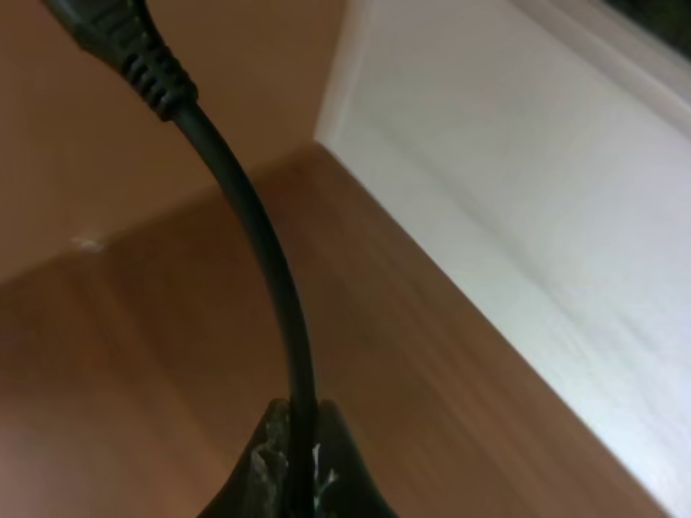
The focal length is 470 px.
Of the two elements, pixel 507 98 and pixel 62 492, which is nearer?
pixel 62 492

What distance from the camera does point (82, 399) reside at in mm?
506

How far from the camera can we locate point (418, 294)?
0.712 metres

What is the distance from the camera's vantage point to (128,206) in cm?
60.4

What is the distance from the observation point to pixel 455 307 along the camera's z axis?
0.717m

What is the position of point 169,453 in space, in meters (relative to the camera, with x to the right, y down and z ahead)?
(-0.196, 0.217, 0.504)

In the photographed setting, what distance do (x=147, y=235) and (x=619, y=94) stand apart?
0.578 m

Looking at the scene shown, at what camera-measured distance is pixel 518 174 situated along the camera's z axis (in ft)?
1.876

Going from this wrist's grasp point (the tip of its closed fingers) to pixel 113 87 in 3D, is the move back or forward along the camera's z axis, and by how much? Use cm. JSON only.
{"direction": "forward", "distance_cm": 36.3}

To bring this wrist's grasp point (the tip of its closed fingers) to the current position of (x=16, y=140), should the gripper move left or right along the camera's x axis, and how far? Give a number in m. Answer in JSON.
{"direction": "left", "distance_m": 0.310}

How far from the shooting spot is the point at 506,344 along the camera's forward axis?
27.83 inches

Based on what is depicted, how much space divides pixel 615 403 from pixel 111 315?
65.3cm

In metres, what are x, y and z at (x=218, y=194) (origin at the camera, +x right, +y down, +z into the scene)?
(-0.196, -0.098, 0.707)

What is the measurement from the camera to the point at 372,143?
2.420 feet

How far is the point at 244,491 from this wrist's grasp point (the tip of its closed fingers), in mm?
36

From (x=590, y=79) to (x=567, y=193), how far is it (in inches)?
4.88

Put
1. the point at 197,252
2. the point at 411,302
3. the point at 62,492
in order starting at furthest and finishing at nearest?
the point at 411,302
the point at 197,252
the point at 62,492

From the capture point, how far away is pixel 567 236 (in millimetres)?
564

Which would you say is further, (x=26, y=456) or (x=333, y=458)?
(x=26, y=456)

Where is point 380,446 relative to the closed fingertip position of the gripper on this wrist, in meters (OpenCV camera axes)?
(0.050, 0.196, 0.479)

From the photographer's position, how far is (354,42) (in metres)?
0.663

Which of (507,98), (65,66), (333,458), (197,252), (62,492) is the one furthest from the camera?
(197,252)

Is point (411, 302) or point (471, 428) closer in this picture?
point (471, 428)

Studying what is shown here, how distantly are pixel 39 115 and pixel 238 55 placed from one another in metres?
0.235

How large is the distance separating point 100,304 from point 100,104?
249 millimetres

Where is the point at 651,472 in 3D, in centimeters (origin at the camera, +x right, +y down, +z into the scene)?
(39.6, 27.8, 63.1)

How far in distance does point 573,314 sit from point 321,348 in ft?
1.058
